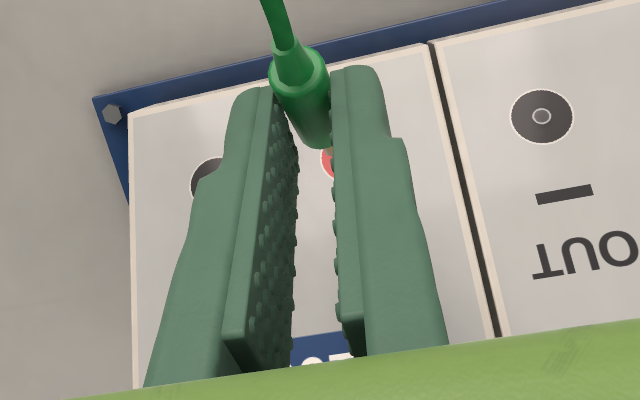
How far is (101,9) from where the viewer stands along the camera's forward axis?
251 millimetres

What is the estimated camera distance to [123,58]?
257 millimetres

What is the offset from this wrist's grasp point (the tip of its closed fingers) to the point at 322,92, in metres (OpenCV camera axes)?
(0.002, 0.008, -0.026)

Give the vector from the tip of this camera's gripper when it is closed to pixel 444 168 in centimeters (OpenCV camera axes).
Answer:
(4.7, 2.0, 5.0)

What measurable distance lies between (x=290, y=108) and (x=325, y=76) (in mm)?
11

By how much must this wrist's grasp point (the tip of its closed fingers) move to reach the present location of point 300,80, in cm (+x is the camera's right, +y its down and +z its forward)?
(-0.2, 0.6, -3.0)

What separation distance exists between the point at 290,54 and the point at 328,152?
5.3 cm

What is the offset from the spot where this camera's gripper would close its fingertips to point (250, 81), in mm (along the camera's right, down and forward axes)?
(-31, -24, 106)

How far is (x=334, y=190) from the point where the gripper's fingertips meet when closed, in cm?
6.1

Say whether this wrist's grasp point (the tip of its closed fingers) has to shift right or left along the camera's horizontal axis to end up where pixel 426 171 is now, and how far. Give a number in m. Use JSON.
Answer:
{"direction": "right", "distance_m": 0.041}

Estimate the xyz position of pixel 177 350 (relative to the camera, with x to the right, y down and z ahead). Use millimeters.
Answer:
(-19, 20, 71)

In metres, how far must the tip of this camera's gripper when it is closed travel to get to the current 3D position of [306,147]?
0.065

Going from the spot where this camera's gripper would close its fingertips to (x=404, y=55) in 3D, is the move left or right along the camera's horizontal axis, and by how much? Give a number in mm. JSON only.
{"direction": "right", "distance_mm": 35}

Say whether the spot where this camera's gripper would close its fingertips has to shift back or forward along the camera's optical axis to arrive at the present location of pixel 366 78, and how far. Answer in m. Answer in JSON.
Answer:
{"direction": "back", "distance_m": 0.028}

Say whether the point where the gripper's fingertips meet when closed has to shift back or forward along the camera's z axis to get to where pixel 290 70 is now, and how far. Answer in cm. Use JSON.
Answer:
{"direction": "back", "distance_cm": 3.4}

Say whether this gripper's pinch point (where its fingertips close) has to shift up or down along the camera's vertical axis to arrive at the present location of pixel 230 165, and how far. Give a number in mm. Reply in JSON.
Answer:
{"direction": "down", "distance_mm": 25}

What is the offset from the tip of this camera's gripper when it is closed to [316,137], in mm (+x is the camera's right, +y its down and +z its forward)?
(1, 16, -9)

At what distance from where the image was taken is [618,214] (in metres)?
0.176

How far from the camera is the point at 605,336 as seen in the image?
46 mm
